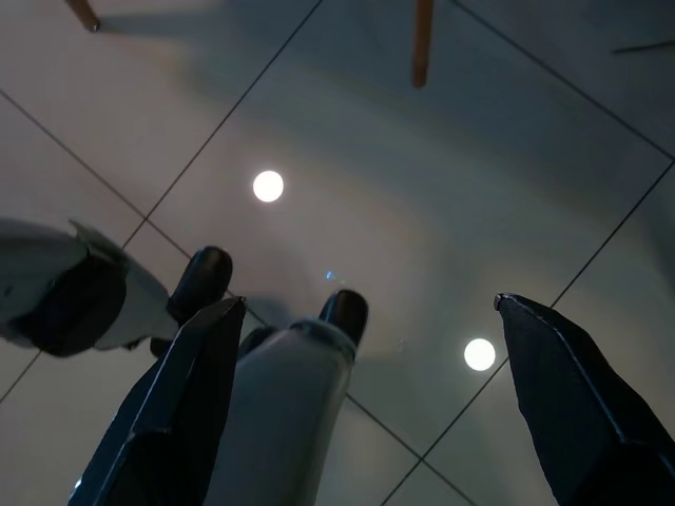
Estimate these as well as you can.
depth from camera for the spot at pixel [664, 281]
61.4 centimeters
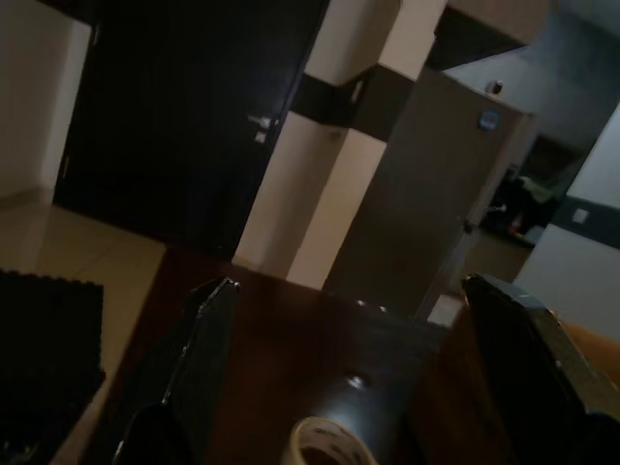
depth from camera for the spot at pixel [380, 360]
65.3 centimeters
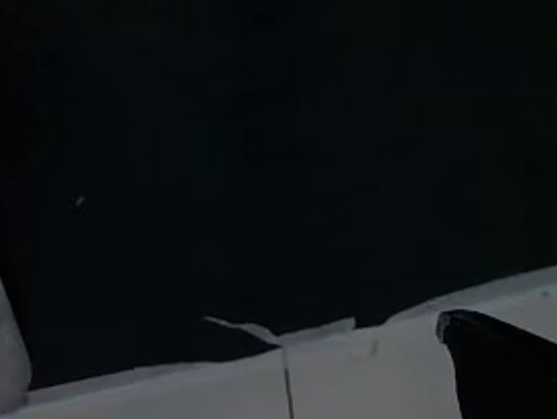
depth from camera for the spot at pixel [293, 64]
60.8 centimeters
